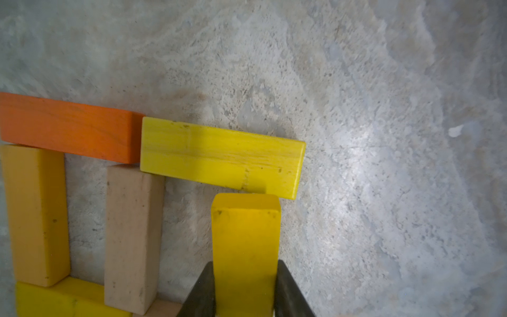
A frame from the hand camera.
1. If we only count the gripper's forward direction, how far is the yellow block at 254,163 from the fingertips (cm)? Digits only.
1.9
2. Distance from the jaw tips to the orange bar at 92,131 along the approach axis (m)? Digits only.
0.034
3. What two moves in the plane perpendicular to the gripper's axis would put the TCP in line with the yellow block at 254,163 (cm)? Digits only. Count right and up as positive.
0.4, 4.8
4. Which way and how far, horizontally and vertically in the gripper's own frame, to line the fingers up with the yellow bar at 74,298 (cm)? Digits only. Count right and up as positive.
-11.6, -4.0
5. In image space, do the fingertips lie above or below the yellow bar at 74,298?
above
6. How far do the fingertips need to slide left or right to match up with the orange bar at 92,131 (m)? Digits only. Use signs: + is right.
-0.086
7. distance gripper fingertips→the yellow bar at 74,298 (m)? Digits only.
0.122
